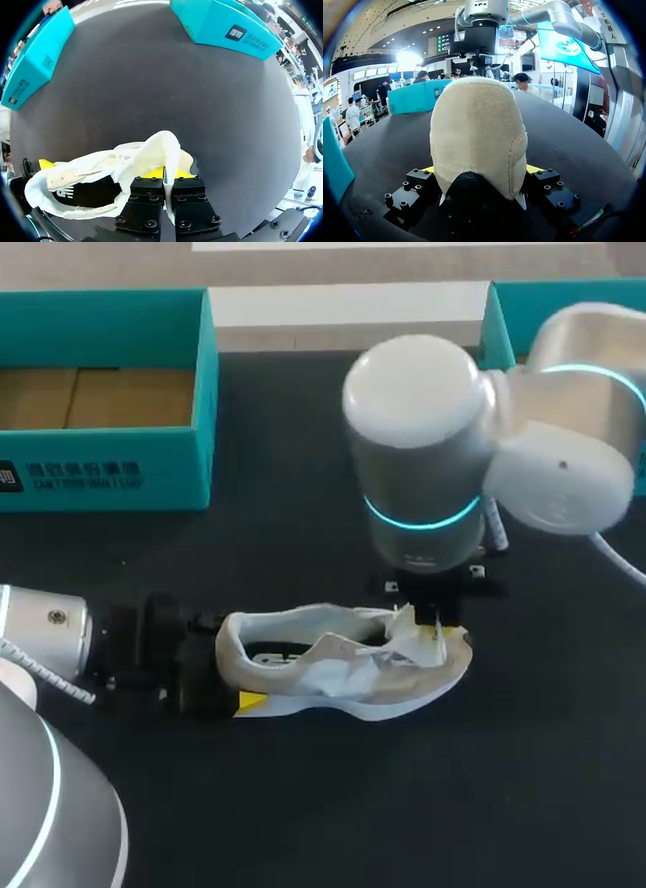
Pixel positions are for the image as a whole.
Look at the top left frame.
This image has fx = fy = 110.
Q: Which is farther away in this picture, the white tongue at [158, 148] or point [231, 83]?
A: point [231, 83]
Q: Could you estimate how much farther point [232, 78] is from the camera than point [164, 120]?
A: around 3.2 cm
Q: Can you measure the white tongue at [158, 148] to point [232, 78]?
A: around 24.5 cm
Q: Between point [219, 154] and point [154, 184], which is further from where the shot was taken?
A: point [219, 154]
